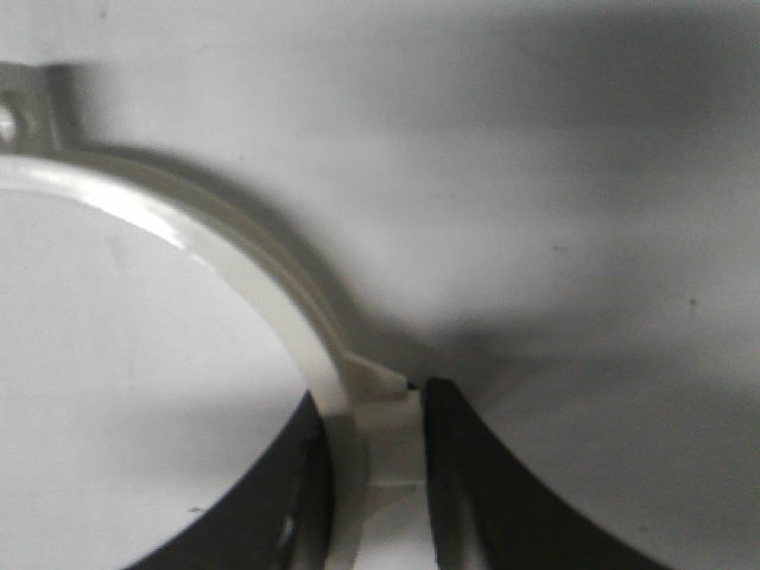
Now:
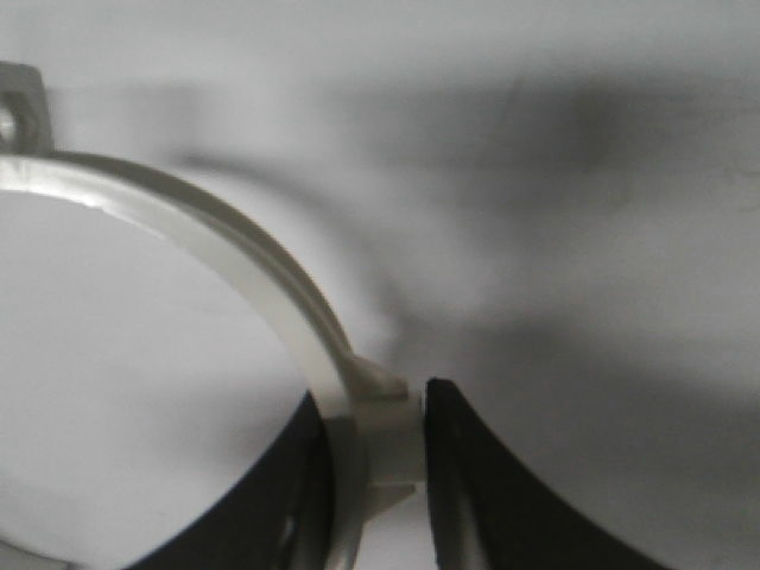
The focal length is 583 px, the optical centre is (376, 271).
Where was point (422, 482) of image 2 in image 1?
on the gripper
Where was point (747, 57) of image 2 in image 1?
out of view
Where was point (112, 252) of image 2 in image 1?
out of view
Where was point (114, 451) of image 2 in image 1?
out of view
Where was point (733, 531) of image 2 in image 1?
out of view
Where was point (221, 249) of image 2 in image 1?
moved
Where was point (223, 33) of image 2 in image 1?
out of view
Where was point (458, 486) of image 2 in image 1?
on the gripper
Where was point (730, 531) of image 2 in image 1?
out of view
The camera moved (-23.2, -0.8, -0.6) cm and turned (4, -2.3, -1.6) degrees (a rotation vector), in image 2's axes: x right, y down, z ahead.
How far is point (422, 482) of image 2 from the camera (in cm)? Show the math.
In image 1: it moves with the camera, so can't triangulate
Depth ~ 8.6 cm
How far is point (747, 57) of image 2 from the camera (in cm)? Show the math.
In image 1: out of view, so can't triangulate
Depth ~ 13.1 cm
